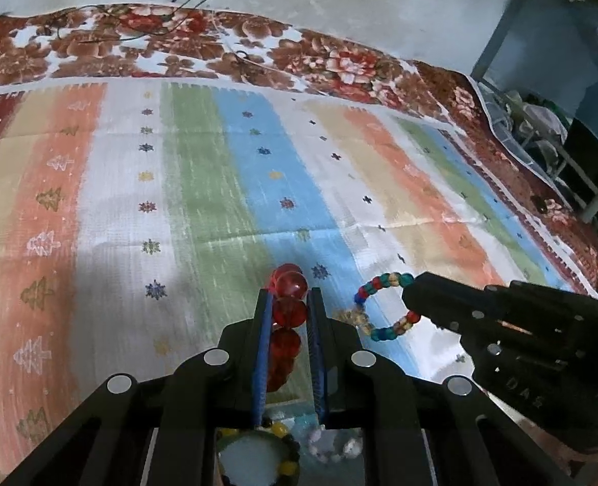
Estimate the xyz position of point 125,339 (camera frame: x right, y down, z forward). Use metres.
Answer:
(-0.156, 0.090, 0.245)

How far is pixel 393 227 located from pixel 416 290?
1.087ft

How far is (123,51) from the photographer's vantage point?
1.861ft

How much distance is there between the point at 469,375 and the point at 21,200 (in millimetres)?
610

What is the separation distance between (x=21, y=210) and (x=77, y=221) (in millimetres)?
88

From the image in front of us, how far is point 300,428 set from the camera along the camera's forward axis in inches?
9.75

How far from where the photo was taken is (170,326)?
0.27 metres

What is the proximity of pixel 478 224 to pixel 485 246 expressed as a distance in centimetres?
6.7

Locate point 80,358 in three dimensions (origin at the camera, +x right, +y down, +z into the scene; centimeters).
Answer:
(-18.9, 10.5, 21.3)

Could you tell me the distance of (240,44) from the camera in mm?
762

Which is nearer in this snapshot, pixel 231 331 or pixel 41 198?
pixel 231 331

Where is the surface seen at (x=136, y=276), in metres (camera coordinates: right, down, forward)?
(-0.165, 0.036, 0.289)

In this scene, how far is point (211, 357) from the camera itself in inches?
3.15

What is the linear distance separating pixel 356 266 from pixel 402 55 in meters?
1.10

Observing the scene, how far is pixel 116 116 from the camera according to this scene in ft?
1.41

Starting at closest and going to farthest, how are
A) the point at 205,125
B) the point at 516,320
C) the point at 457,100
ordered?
the point at 516,320
the point at 205,125
the point at 457,100

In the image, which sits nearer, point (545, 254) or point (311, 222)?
point (311, 222)

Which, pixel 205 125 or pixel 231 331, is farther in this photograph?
pixel 205 125

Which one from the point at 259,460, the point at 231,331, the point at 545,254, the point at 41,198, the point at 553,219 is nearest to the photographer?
the point at 231,331

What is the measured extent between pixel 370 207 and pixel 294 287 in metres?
0.40

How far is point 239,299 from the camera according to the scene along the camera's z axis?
0.32 m

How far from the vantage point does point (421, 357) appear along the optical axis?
34.0 centimetres

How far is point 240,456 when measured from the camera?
21.3cm
